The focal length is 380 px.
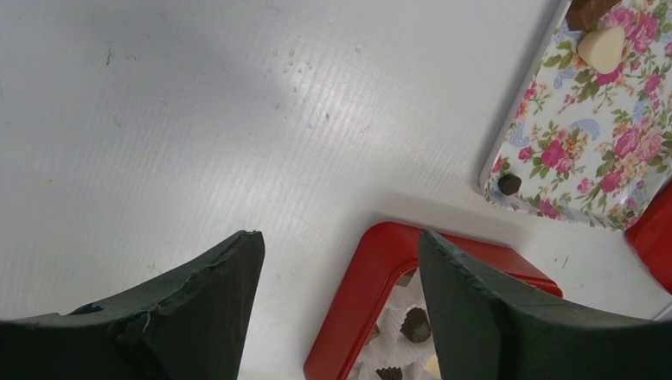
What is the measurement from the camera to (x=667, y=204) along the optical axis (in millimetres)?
408

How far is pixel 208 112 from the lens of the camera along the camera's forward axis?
9.35 inches

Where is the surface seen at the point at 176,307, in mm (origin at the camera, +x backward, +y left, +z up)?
(-78, 33, -24)

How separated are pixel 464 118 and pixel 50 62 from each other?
0.888 ft

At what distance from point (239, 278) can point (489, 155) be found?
25.5cm

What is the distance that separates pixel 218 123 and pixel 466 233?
23.5cm

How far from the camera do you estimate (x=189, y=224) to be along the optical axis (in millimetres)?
265

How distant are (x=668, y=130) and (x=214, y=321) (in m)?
0.448

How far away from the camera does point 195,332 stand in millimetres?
88

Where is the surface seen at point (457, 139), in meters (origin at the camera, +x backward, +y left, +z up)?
(-0.297, -0.096, 0.040)

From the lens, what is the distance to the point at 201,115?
0.777 ft

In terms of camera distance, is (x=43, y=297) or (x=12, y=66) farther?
(x=43, y=297)

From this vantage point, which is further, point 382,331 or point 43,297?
point 382,331

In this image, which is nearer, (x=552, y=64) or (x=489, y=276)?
(x=489, y=276)

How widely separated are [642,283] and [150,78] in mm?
585

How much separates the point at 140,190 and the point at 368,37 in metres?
0.180

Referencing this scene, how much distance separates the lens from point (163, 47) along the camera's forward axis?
21.6 centimetres

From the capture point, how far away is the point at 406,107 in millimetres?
273

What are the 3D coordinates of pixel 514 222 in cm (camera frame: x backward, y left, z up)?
(-35.4, -17.0, -3.1)

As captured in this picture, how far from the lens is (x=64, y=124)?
8.60 inches

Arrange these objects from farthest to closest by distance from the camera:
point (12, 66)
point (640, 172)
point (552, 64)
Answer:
point (640, 172) → point (552, 64) → point (12, 66)

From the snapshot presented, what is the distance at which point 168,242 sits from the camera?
26.6cm

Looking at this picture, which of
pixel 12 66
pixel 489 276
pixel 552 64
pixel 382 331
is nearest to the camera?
pixel 489 276
